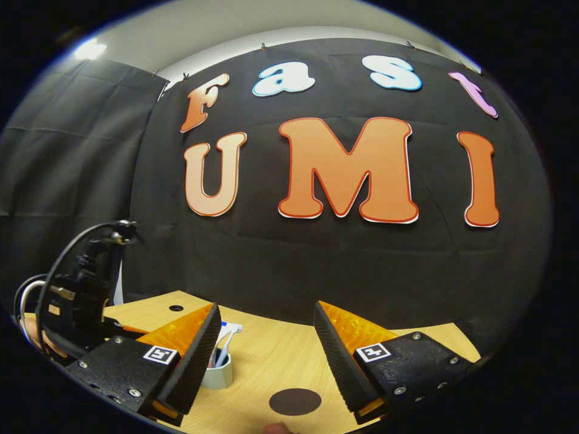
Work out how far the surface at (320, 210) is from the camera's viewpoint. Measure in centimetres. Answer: 47.1 centimetres.
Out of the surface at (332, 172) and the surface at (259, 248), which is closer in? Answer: The surface at (332, 172).
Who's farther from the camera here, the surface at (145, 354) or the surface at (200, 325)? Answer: The surface at (200, 325).
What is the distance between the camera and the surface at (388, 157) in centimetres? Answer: 40.2 centimetres.
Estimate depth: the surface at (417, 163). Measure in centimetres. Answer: 38.0 centimetres.
